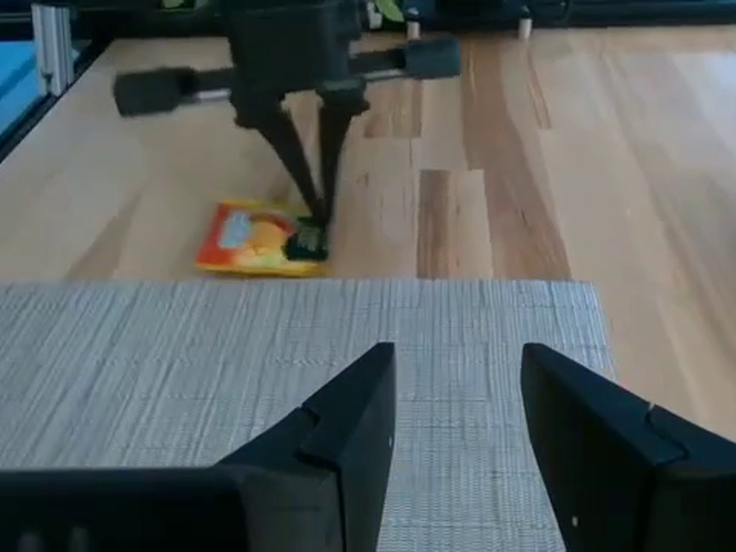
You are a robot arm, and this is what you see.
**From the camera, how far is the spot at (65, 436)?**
Its depth is about 0.243 m.

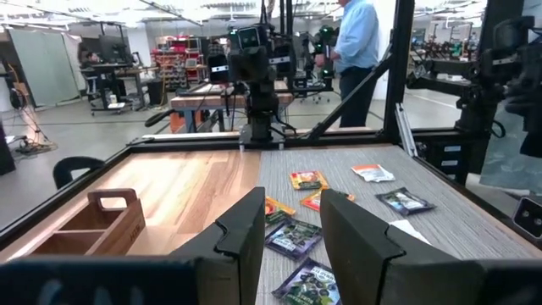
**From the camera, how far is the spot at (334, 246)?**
Its depth is about 0.090 m.

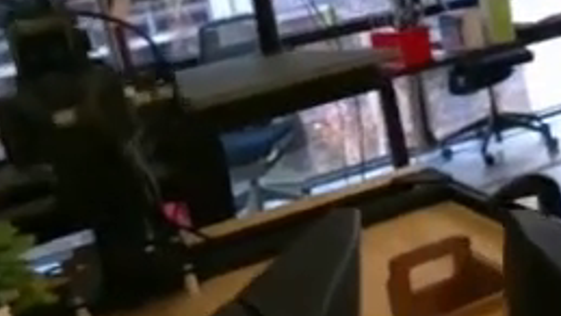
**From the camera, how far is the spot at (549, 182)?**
Its depth is about 0.707 m.

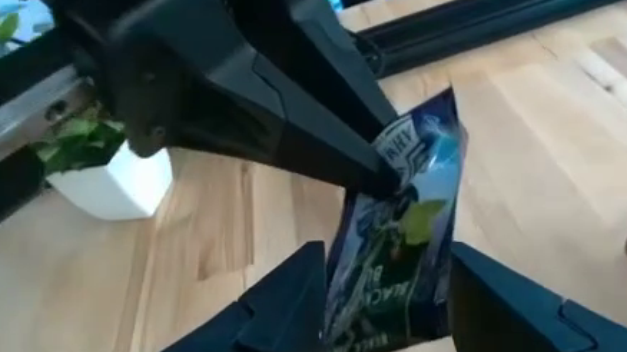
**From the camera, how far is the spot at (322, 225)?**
Its depth is about 0.336 m.

